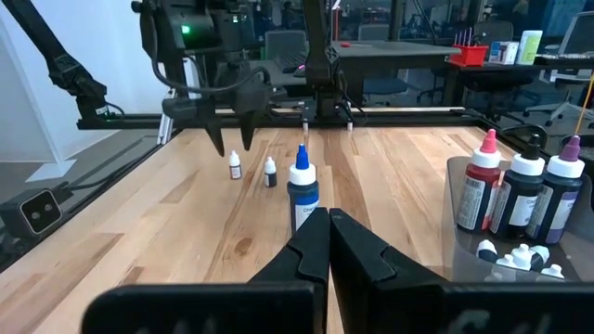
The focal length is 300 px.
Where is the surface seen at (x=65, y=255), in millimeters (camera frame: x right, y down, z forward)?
(-270, 101, 342)

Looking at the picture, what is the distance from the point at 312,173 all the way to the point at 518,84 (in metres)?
3.09

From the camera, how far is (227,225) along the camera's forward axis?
15.26 inches

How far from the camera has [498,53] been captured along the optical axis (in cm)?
216.6

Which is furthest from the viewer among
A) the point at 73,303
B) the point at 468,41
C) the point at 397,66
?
the point at 468,41

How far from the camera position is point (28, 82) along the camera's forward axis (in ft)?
7.84

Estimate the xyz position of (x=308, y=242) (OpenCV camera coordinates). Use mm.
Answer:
(2, 19, 76)

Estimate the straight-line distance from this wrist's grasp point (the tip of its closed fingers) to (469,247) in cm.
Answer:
29.6

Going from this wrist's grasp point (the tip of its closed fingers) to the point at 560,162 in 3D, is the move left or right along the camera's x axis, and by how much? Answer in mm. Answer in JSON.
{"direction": "right", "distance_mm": 244}

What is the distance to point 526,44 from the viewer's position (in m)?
2.10

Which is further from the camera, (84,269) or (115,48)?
(115,48)

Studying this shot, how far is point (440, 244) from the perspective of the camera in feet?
1.14

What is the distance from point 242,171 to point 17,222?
299 millimetres

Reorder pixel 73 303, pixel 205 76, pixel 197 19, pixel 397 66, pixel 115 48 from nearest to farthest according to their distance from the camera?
pixel 73 303 → pixel 197 19 → pixel 205 76 → pixel 397 66 → pixel 115 48

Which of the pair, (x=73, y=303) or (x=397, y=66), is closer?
(x=73, y=303)

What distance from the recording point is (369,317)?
61 millimetres

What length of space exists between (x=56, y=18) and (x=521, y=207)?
349.5 centimetres

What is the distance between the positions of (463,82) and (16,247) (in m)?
3.01

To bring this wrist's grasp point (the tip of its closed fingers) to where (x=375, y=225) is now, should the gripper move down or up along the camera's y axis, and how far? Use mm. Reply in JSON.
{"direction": "down", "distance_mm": 55}

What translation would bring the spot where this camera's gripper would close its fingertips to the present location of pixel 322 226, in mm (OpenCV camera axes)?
(-4, -2, -22)

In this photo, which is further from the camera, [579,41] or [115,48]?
[115,48]

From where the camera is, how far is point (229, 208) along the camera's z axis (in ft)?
1.40

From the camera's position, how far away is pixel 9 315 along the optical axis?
27.1 centimetres

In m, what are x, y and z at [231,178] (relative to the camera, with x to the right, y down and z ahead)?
(-0.118, 0.018, 0.512)

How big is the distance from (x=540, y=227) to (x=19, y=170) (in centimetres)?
358.1

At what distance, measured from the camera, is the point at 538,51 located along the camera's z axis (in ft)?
7.58

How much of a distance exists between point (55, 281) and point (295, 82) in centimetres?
85.4
